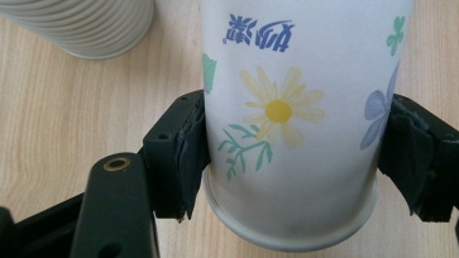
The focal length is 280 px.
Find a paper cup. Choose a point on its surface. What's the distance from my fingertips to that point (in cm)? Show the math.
Where the fingertips would meet: pixel (287, 111), depth ≈ 11.2 cm
Paper cup: pixel (306, 14), depth ≈ 5.8 cm
Forward = object depth - fingertip depth = 5.8 - 11.2 = -5.4 cm
Right of the fingertips ≈ -0.1 cm
Down from the fingertips ≈ -2.1 cm
Straight-line distance = √(forward² + right² + down²) = √((-5.4)² + (-0.1)² + (-2.1)²) = 5.8 cm
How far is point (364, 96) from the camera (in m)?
0.069
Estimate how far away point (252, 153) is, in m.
0.076
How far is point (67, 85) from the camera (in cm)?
17.7
